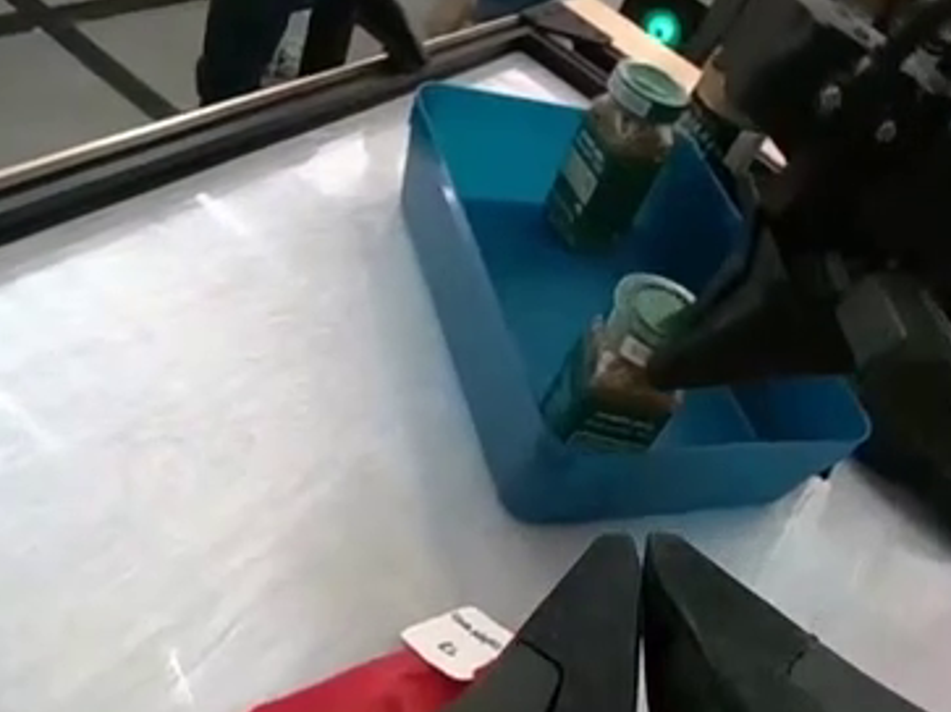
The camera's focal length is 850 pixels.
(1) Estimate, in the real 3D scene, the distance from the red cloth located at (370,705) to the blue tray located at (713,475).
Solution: 0.186 m
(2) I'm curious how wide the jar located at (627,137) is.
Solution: 0.051 m
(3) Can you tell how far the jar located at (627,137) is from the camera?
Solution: 0.470 m
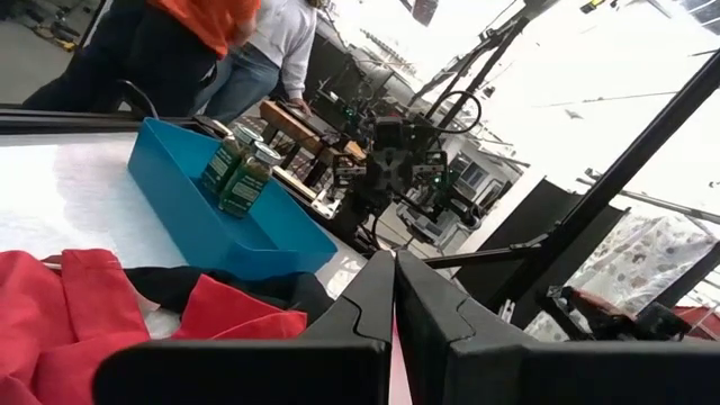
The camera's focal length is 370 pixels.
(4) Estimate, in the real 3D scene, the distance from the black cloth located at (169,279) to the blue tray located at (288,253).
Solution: 0.126 m
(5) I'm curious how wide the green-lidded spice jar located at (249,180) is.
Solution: 0.044 m
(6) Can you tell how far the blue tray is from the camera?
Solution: 0.408 m
